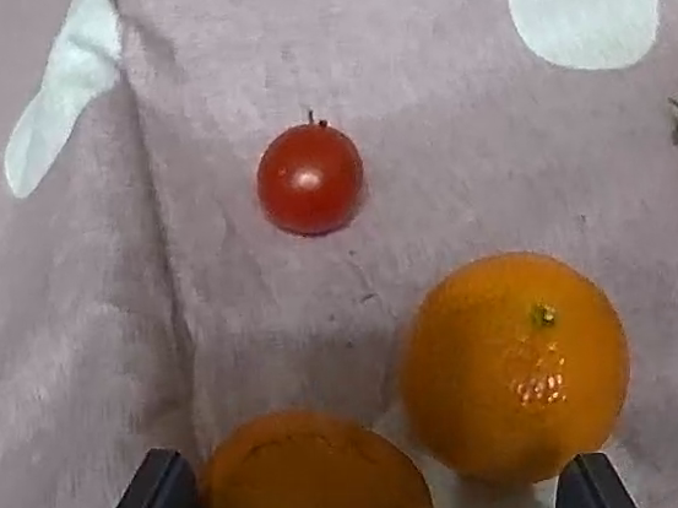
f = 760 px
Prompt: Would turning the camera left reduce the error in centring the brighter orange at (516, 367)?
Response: no

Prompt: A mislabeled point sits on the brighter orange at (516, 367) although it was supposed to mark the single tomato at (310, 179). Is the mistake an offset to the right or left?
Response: right

